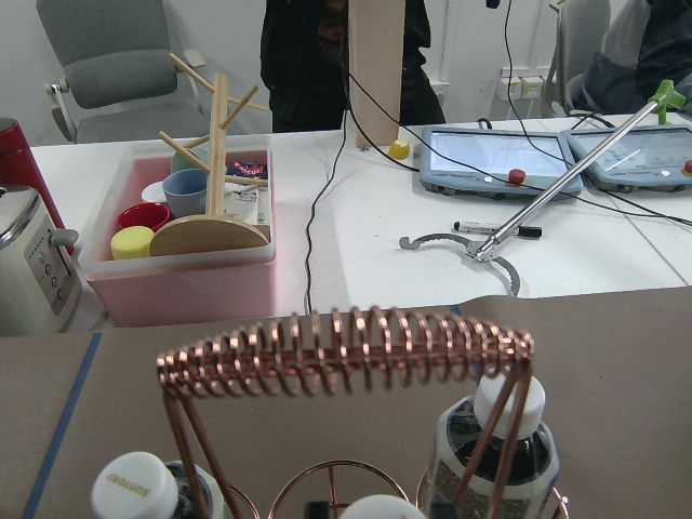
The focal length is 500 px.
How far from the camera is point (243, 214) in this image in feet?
2.360

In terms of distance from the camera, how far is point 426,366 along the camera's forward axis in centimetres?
13.5

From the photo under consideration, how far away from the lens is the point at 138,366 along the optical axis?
0.520 meters

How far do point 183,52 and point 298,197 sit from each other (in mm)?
1490

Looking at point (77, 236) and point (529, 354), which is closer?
point (529, 354)

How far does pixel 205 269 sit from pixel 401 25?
24.81 inches

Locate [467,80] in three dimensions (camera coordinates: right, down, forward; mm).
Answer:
(575, -864, 2389)

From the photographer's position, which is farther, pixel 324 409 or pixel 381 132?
pixel 381 132

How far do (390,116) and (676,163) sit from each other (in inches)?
22.18

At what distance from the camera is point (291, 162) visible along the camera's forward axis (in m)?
1.053

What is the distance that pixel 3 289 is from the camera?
0.571 meters

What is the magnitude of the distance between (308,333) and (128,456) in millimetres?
343

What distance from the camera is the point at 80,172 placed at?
103.6cm

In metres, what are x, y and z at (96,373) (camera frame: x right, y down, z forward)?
(-0.255, 0.114, 0.513)

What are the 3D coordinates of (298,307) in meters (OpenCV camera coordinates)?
(-0.069, 0.065, 0.726)

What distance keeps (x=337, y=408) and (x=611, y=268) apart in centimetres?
53.5

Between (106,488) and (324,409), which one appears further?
(324,409)

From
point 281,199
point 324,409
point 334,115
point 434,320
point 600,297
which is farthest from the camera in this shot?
point 334,115

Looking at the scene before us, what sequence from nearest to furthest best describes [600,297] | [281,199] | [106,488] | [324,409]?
[106,488]
[324,409]
[600,297]
[281,199]

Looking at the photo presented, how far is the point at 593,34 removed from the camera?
1.654 meters

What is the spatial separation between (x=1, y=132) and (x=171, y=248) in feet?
0.960

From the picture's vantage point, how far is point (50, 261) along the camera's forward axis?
634 mm

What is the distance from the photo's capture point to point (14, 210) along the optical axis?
594 mm
